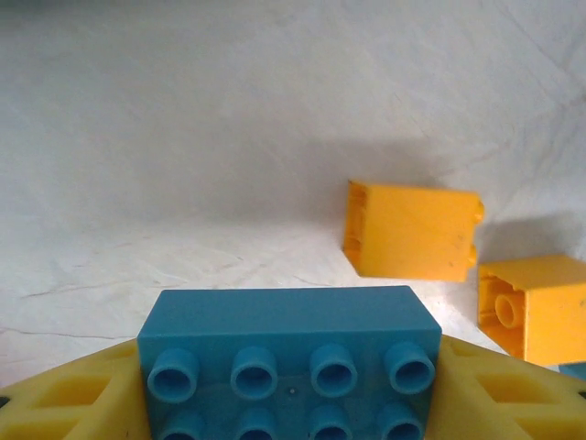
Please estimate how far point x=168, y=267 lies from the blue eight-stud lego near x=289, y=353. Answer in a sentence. The estimated distance from the blue eight-stud lego near x=289, y=353 to point x=168, y=267 is 3.6 inches.
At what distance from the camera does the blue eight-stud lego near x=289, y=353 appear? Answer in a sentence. The camera's distance to the blue eight-stud lego near x=289, y=353 comes out to 3.0 inches.
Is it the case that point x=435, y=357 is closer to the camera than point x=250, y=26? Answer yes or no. yes
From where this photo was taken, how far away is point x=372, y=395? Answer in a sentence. Point x=372, y=395 has a depth from the camera of 3.1 inches.
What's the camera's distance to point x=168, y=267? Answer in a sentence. The depth of point x=168, y=267 is 6.0 inches.
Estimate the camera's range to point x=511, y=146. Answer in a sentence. From the lens, point x=511, y=146 is about 5.8 inches away.
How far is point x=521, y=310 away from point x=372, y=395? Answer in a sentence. The vector from point x=521, y=310 to point x=372, y=395 has a length of 3.5 inches.
